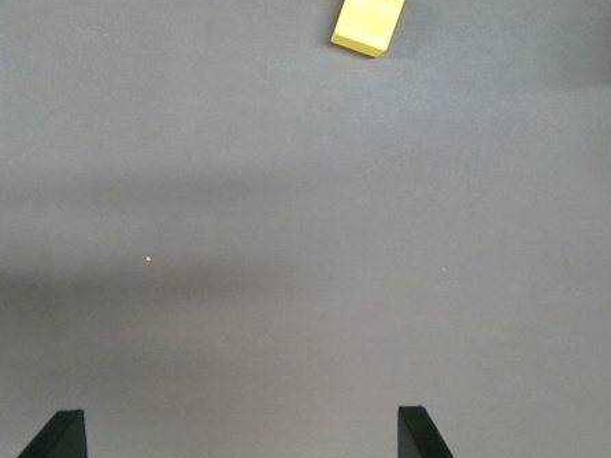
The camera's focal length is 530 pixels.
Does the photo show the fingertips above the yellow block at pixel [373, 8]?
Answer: No.
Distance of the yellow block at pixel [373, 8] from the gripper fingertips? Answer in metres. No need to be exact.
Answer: Approx. 0.39 m.
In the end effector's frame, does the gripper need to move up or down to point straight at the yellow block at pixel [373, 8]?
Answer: Up.
